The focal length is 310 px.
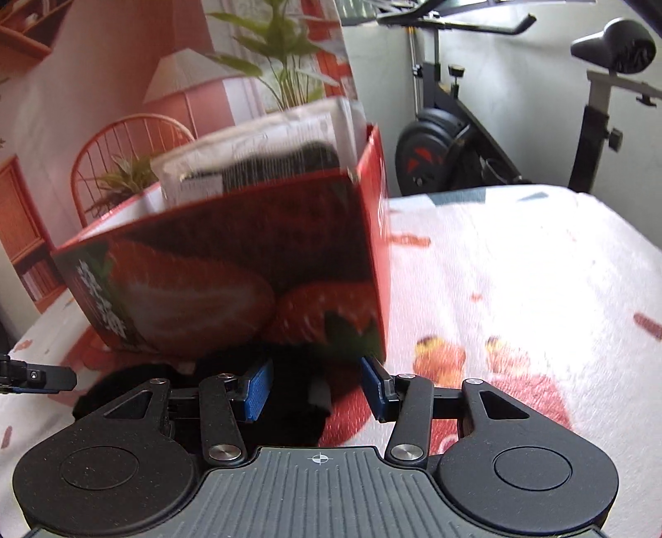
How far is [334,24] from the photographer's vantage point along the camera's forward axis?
678mm

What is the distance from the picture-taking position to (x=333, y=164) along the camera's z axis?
0.30 metres

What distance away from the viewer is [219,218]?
159 millimetres

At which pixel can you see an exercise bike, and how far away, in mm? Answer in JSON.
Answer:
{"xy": [454, 153], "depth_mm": 846}

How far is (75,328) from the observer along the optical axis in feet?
1.18

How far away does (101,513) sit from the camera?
0.104ft

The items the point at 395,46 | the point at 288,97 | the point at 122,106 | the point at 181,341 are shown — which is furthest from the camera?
the point at 395,46

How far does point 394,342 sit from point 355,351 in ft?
0.12

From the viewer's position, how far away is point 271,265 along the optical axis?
0.17m

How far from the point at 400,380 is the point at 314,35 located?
972 millimetres

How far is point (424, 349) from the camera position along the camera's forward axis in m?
0.20

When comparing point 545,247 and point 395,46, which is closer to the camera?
point 545,247

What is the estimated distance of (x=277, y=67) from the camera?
2.312ft

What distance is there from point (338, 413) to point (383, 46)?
145.2 cm

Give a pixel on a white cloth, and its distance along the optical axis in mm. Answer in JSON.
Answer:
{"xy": [517, 269], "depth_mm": 247}

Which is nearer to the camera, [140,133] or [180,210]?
[180,210]

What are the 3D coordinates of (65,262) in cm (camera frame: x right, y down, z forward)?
(-24.2, -2.7, 22.4)

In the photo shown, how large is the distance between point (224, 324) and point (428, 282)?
0.18 metres

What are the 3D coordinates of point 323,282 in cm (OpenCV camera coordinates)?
(0.4, -0.4, 17.0)
